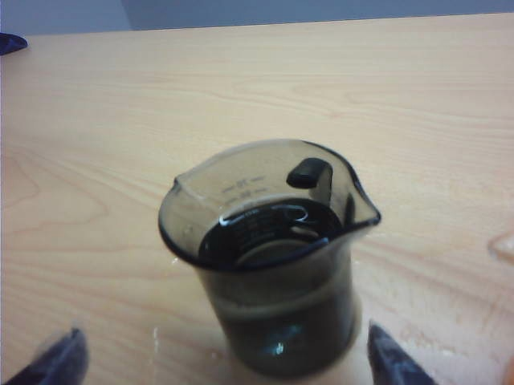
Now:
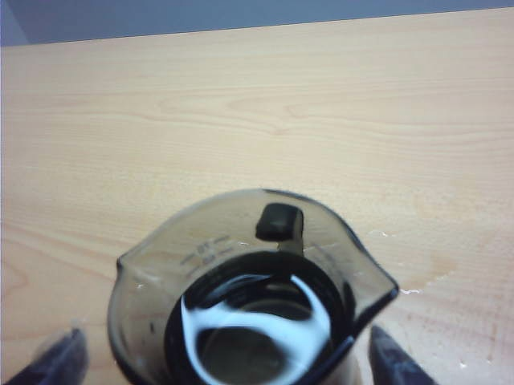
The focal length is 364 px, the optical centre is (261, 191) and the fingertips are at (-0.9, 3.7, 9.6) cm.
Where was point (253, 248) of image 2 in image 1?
[283, 192]
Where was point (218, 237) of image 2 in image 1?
[256, 177]
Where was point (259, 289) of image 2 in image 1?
[285, 229]
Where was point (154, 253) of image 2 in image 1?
[202, 180]
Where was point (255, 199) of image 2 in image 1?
[291, 151]
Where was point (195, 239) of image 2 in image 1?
[236, 175]
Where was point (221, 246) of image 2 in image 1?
[257, 185]
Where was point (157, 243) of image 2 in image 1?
[206, 172]
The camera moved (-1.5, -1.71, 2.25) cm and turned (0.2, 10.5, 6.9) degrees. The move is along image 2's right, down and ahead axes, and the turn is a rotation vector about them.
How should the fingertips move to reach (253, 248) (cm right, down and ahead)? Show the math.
Same point in image 1: (283, 192)
Lens distortion: small
Without the rotation = (283, 192) rotated by (-0.2, -10.5, -6.9) degrees = (216, 195)
Shift in y = 195 − 248 = -53 px
Pixels from centre = 195 − 191 = 4 px
Depth = (focal length × move down − pixels from centre × move ahead) / shift = (364 × (-1.71) − 4 × 2.25) / (-53) = (-622.44 − 9) / (-53) = -631.44 / (-53) = 11.9 cm
Right of the camera = (x − centre x) × depth / focal length = (253 − 261) × 11.9 / 364 = -0.3 cm
Down from the camera = (y − centre y) × depth / focal length = (248 − 191) × 11.9 / 364 = 1.9 cm
From the fingertips = (right, down, depth) − fingertips = (-0.3, 1.9, 11.9) − (-0.9, 3.7, 9.6) = (0.6, -1.8, 2.3) cm
If I closed now, would that point be between the fingertips? no
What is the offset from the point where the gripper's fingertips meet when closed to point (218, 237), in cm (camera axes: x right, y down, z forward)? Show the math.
Same point in image 1: (256, 177)
Lens distortion: small
Without the rotation = (256, 177) rotated by (-0.2, -10.5, -6.9) degrees = (187, 183)
Shift in y = 183 − 237 = -54 px
Pixels from centre = 183 − 191 = -8 px
Depth = (focal length × move down − pixels from centre × move ahead) / shift = (364 × (-1.71) − (-8) × 2.25) / (-54) = (-622.44 − (-18)) / (-54) = -604.44 / (-54) = 11.2 cm
Right of the camera = (x − centre x) × depth / focal length = (218 − 261) × 11.2 / 364 = -1.3 cm
Down from the camera = (y − centre y) × depth / focal length = (237 − 191) × 11.2 / 364 = 1.4 cm
From the fingertips = (right, down, depth) − fingertips = (-1.3, 1.4, 11.2) − (-0.9, 3.7, 9.6) = (-0.4, -2.3, 1.6) cm
If I closed now, would that point be between the fingertips? no
